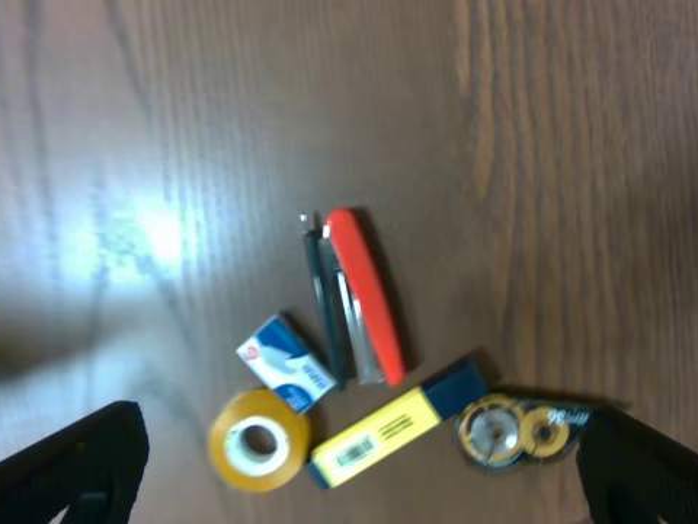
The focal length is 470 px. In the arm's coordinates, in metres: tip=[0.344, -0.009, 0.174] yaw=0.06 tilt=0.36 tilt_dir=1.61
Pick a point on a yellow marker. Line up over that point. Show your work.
Yellow marker: at (436, 399)
Spot straight below the gripper: (355, 296)
Error right in the picture ≈ 0.046 m
Error up in the picture ≈ -0.060 m
Picture right, in the arm's axes = (cos(yaw), sin(yaw)) = (cos(0.06), sin(0.06)) = (0.998, 0.060)
Picture up, in the arm's axes = (-sin(yaw), cos(yaw)) = (-0.060, 0.998)
Move = error right × picture right + error up × picture up = 0.046 × (0.998, 0.060) + (-0.060) × (-0.060, 0.998) = (0.050, -0.057) m
Goal = tip + move = (0.344, -0.009) + (0.050, -0.057) = (0.394, -0.066) m
Length of the move = √(0.050² + (-0.057)²) = 0.076 m
Lined up before the move (within 0.02 m)? 0.076 ≥ 0.02, so no
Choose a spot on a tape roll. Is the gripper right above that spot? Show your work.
Tape roll: at (256, 470)
Spot straight below the gripper: (355, 296)
Error right in the picture ≈ -0.057 m
Error up in the picture ≈ -0.104 m
Picture right, in the arm's axes = (cos(yaw), sin(yaw)) = (cos(0.06), sin(0.06)) = (0.998, 0.060)
Picture up, in the arm's axes = (-sin(yaw), cos(yaw)) = (-0.060, 0.998)
Move = error right × picture right + error up × picture up = -0.057 × (0.998, 0.060) + (-0.104) × (-0.060, 0.998) = (-0.051, -0.107) m
Goal = tip + move = (0.344, -0.009) + (-0.051, -0.107) = (0.293, -0.116) m
Length of the move = √((-0.051)² + (-0.107)²) = 0.119 m
Lined up (within 0.02 m)? 0.119 ≥ 0.02, so no
